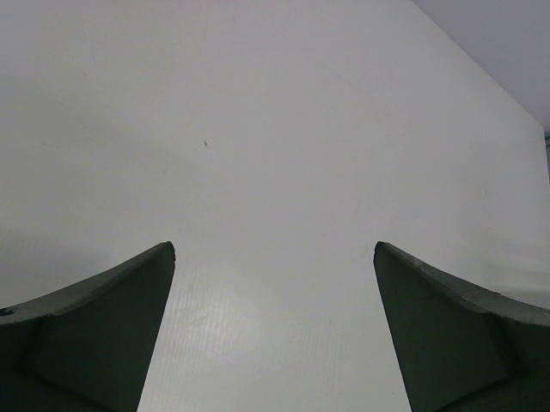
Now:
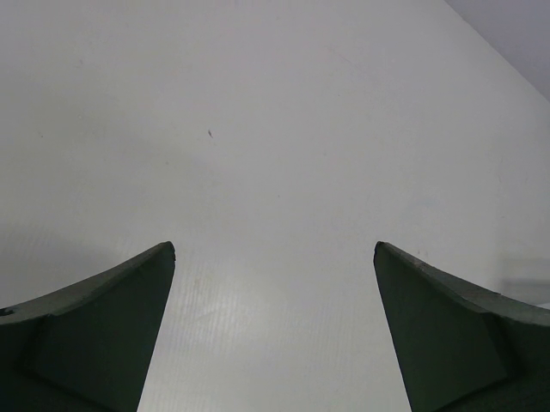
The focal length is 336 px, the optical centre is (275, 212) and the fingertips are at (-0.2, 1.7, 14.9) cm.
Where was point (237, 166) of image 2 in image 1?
[229, 172]
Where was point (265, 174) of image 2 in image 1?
[257, 181]
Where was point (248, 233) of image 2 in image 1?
[240, 238]
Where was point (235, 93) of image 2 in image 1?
[229, 104]
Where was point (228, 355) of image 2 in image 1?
[220, 359]
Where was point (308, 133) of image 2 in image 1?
[300, 143]
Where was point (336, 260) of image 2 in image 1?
[326, 267]
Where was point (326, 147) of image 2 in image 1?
[318, 157]
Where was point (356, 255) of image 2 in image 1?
[346, 262]
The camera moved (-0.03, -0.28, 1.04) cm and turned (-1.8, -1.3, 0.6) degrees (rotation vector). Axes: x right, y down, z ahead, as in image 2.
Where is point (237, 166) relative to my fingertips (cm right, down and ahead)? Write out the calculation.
In image 1: (229, 172)
Lens distortion: small
Corrected for the turn = (229, 172) rotated by (1.8, 1.3, -0.6) degrees = (236, 162)
Parallax in y = 162 - 166 = -4 px, too small to triangulate
Depth ≈ 31.4 cm
Right of the camera = (x - centre x) · depth / focal length = (237 - 275) · 31.4 / 336 = -3.6 cm
Down from the camera = (y - centre y) · depth / focal length = (166 - 212) · 31.4 / 336 = -4.3 cm
Offset = (right, down, depth) - fingertips = (-3.6, -4.3, 31.4) - (-0.2, 1.7, 14.9) = (-3.4, -6.0, 16.5) cm
Between the fingers? no
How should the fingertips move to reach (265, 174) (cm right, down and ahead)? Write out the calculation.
In image 1: (257, 181)
Lens distortion: small
Corrected for the turn = (257, 181) rotated by (1.8, 1.3, -0.6) degrees = (264, 171)
Parallax in y = 171 - 174 = -3 px, too small to triangulate
Depth ≈ 32.8 cm
Right of the camera = (x - centre x) · depth / focal length = (265 - 275) · 32.8 / 336 = -1.0 cm
Down from the camera = (y - centre y) · depth / focal length = (174 - 212) · 32.8 / 336 = -3.7 cm
Offset = (right, down, depth) - fingertips = (-1.0, -3.7, 32.8) - (-0.2, 1.7, 14.9) = (-0.8, -5.4, 17.9) cm
Between the fingers? no
